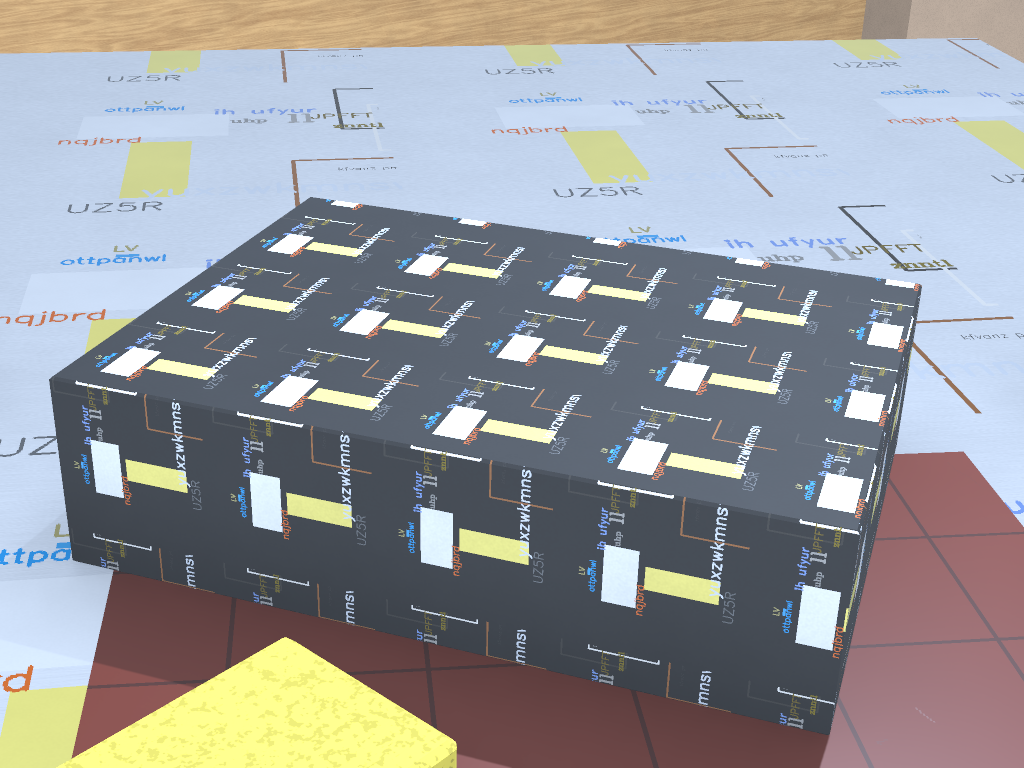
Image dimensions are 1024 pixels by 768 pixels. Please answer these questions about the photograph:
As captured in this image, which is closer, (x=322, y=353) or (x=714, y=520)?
(x=714, y=520)

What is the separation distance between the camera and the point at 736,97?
92.1 centimetres

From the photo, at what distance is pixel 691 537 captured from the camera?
0.366 m

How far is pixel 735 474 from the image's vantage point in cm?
37.3

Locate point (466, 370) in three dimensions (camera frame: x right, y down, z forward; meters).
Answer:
(-0.013, -0.004, 0.423)

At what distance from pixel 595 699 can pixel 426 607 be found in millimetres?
52

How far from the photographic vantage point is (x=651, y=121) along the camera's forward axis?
0.870m

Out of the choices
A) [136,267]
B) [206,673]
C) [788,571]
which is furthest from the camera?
[136,267]

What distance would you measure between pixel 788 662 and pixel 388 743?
0.111 m

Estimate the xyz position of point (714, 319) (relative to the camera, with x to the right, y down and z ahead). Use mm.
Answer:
(63, -20, 459)

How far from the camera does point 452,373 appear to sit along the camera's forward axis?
1.381 feet

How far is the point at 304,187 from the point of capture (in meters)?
0.750

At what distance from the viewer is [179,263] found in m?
0.654

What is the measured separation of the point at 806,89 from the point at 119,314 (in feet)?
1.680

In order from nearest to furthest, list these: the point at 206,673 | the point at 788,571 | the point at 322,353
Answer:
1. the point at 788,571
2. the point at 206,673
3. the point at 322,353

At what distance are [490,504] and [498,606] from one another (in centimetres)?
3.1

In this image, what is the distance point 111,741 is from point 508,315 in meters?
0.192

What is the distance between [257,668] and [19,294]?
1.092 feet

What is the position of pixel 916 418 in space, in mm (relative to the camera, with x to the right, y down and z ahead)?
(148, 13, 537)

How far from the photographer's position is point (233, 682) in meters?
0.335

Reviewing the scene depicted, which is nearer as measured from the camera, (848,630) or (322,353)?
(848,630)

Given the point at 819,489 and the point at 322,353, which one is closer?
the point at 819,489

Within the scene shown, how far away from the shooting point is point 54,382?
1.355ft
